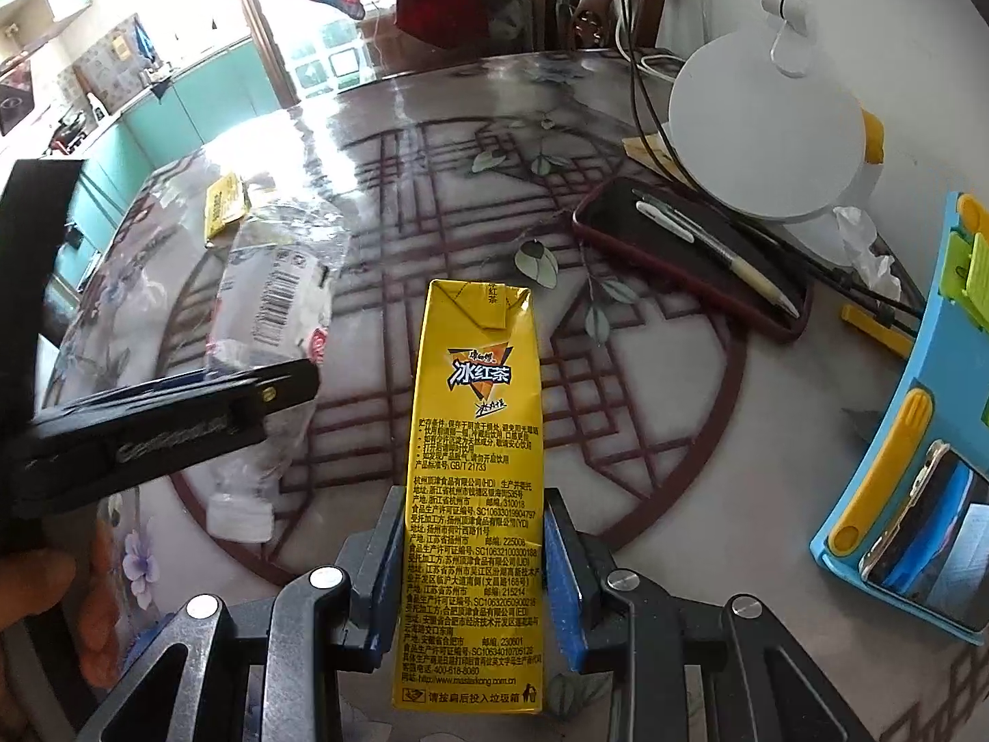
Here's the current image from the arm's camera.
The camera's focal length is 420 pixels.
<question>Is the yellow tea carton located at 477,489's width under 6 centimetres? Reply YES or NO.</question>
<answer>YES</answer>
<question>Roughly how far is the yellow tea carton located at 477,489 from the table located at 674,407 in the actual scene? Tell me briefly.</question>
<answer>Somewhere around 14.0 centimetres.</answer>
<question>From where this photo was taken, how far away is the yellow tea carton located at 477,489? Answer in a sentence.</question>
<answer>I'd estimate 10.8 centimetres.</answer>
